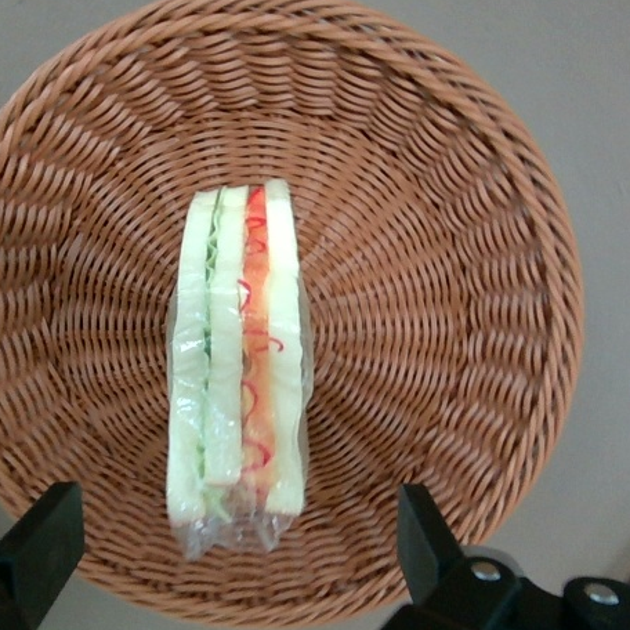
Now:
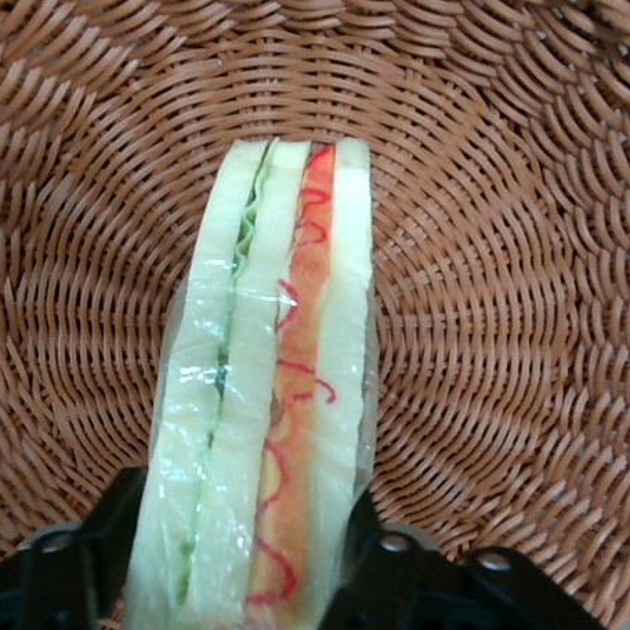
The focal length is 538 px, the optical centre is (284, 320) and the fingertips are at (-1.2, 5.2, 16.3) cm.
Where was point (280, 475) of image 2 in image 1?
[253, 398]
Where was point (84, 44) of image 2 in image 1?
[82, 143]
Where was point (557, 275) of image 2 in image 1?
[444, 252]
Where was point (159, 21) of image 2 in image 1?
[131, 119]
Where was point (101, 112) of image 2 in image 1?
[97, 186]
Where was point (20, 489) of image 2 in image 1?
[73, 475]
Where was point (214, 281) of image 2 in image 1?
[195, 287]
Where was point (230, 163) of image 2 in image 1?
[194, 209]
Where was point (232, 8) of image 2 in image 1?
[181, 103]
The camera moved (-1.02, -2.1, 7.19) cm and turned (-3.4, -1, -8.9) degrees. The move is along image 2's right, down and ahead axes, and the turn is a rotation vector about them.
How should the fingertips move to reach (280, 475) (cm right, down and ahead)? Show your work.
Match in image 1: (253, 398)
Lens distortion: small
Corrected for the turn = (253, 398) rotated by (3.4, 1, 8.9) degrees = (253, 361)
Parallax in y = 361 − 475 = -114 px
Pixels from centre = 361 − 320 = 41 px
Depth = (focal length × move down − pixels from centre × move ahead) / parallax = (538 × (-2.1) − 41 × 7.19) / (-114) = (-1129.8 − 294.79) / (-114) = -1424.59 / (-114) = 12.5 cm
Right of the camera = (x − centre x) × depth / focal length = (280 − 284) × 12.5 / 538 = -0.1 cm
Down from the camera = (y − centre y) × depth / focal length = (475 − 320) × 12.5 / 538 = 3.6 cm
Offset = (right, down, depth) − fingertips = (-0.1, 3.6, 12.5) − (-1.2, 5.2, 16.3) = (1.1, -1.6, -3.8) cm
Between the fingers? no
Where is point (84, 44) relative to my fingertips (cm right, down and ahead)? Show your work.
Match in image 1: (82, 143)
Lens distortion: small
Corrected for the turn = (82, 143) rotated by (3.4, 1, 8.9) degrees = (121, 79)
Parallax in x = 121 − 84 = 37 px
Pixels from centre = 121 − 284 = -163 px
Depth = (focal length × move right − pixels from centre × move ahead) / parallax = (538 × (-1.02) − (-163) × 7.19) / 37 = (-548.76 − (-1171.97)) / 37 = 623.21 / 37 = 16.8 cm
Right of the camera = (x − centre x) × depth / focal length = (84 − 284) × 16.8 / 538 = -6.2 cm
Down from the camera = (y − centre y) × depth / focal length = (44 − 320) × 16.8 / 538 = -8.6 cm
Offset = (right, down, depth) − fingertips = (-6.2, -8.6, 16.8) − (-1.2, 5.2, 16.3) = (-5.0, -13.8, 0.5) cm
Between the fingers? no
